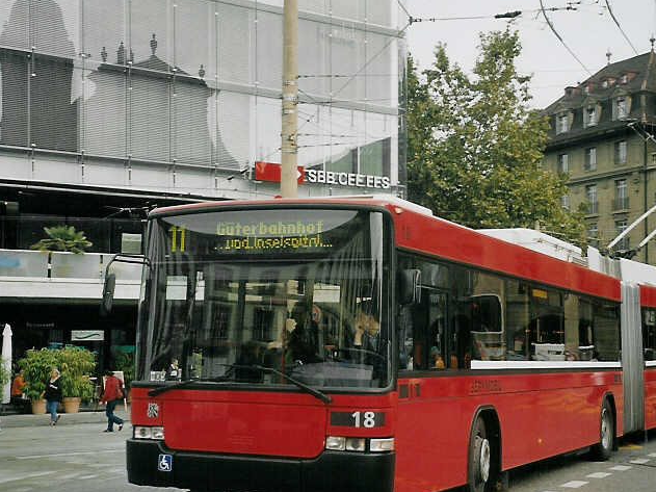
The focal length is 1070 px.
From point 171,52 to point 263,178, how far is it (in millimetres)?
4420

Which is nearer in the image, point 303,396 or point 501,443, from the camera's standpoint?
point 303,396

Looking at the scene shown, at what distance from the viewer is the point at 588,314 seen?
1458 cm

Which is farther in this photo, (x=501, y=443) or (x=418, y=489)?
(x=501, y=443)

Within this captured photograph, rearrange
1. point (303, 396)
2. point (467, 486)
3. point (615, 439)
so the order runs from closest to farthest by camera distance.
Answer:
point (303, 396) → point (467, 486) → point (615, 439)

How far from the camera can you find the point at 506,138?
1519 inches

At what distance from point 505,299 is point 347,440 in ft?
11.8

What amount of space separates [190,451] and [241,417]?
570 mm

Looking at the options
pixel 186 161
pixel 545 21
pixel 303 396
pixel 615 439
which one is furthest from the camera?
pixel 186 161

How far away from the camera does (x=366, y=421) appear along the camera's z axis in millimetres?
8203

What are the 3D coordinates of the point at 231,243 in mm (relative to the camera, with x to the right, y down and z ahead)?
(-796, -17, 8843)

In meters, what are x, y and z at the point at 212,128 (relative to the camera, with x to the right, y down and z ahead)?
(-3.36, -3.42, 31.34)

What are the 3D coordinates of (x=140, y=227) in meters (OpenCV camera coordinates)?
(-5.62, -0.56, 32.39)

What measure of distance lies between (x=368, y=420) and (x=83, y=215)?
82.0 ft

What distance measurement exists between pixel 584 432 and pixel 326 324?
23.4ft

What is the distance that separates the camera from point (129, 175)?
99.4 feet

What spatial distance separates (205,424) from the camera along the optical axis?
8727 mm

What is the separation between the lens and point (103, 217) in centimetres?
3187

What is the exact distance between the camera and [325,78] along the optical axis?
32460 millimetres

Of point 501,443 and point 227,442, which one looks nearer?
point 227,442

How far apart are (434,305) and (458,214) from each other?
29.8 m

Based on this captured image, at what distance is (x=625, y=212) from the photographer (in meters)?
62.6

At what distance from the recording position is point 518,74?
1565 inches
